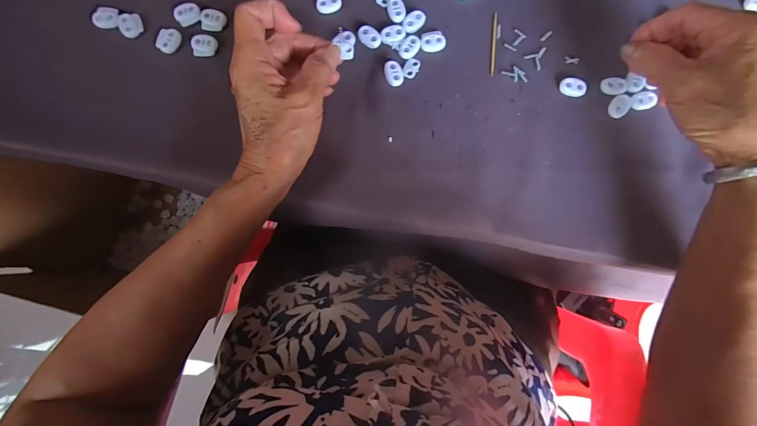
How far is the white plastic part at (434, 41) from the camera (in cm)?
31.2
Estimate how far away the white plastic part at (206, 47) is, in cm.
30.9
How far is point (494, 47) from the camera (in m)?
0.31
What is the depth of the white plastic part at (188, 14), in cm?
31.1
